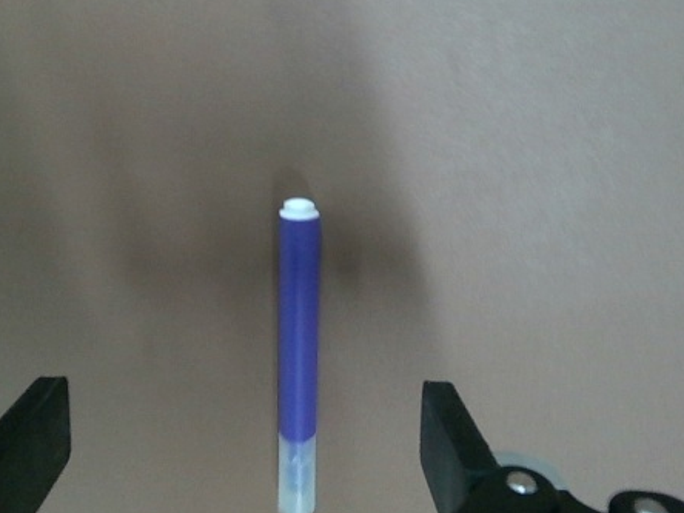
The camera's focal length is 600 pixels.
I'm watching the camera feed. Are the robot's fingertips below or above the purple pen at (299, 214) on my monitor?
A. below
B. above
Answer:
A
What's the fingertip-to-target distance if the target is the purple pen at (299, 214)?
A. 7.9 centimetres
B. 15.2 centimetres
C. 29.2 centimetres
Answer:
A
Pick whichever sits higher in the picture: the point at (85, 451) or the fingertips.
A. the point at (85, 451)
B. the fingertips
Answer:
B
